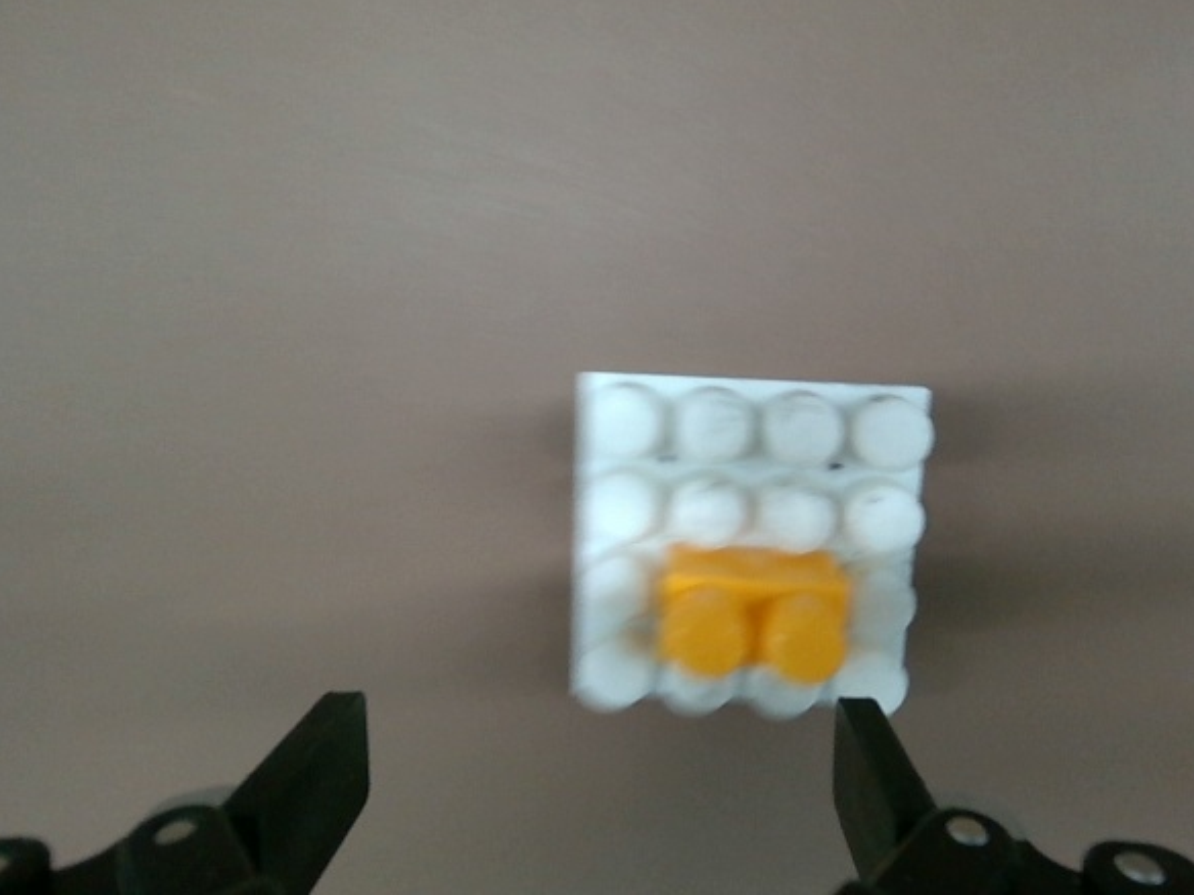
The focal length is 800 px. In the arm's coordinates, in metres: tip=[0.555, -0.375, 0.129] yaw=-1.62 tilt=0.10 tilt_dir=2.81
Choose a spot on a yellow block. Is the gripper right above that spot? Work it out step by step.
Yellow block: pixel (751, 607)
Going straight down, the gripper lands at: (636, 518)
Error right in the image ≈ 0.040 m
Error up in the image ≈ -0.023 m
Image right, in the arm's axes = (cos(yaw), sin(yaw)) = (cos(-1.62), sin(-1.62)) = (-0.049, -0.999)
Image up, in the arm's axes = (-sin(yaw), cos(yaw)) = (0.999, -0.049)
Move = error right * image right + error up * image up = 0.040 * (-0.049, -0.999) + (-0.023) * (0.999, -0.049) = (-0.025, -0.039) m
Target = tip + move = (0.555, -0.375) + (-0.025, -0.039) = (0.530, -0.414) m
Length of the move = sqrt((-0.025)^2 + (-0.039)^2) = 0.046 m
Lined up (within 0.02 m)? 0.046 >= 0.02, so no
